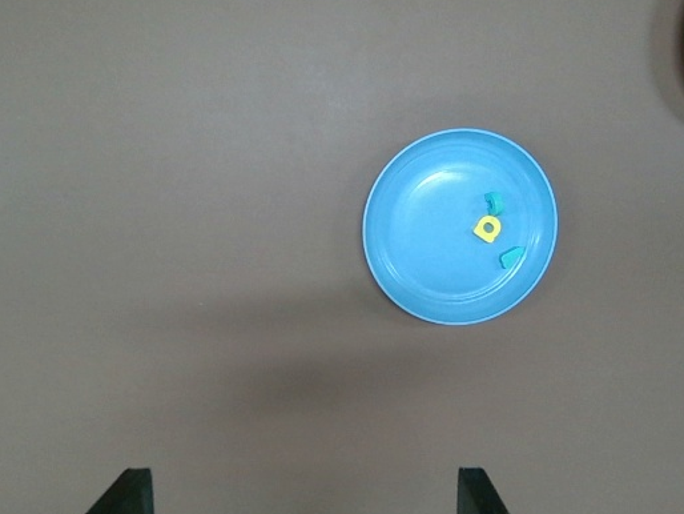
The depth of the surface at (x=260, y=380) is 55.8 cm.
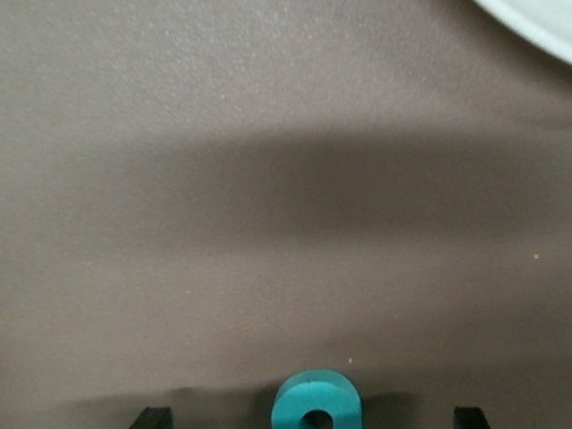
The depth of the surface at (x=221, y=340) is 16.1 cm.
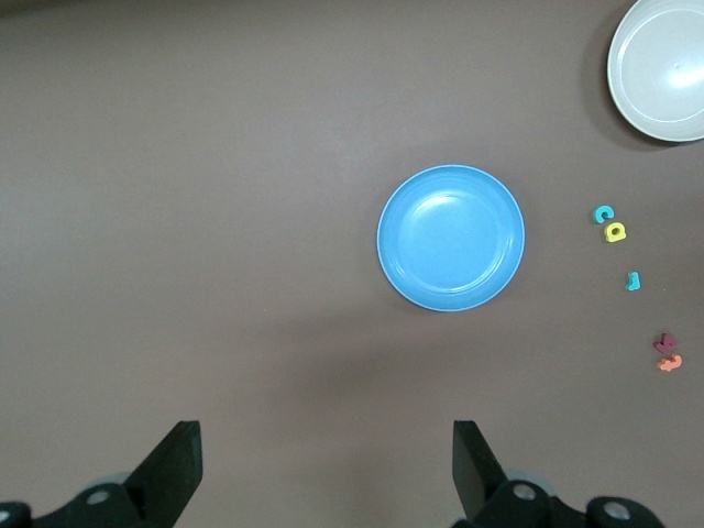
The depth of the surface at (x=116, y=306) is 62.4 cm.
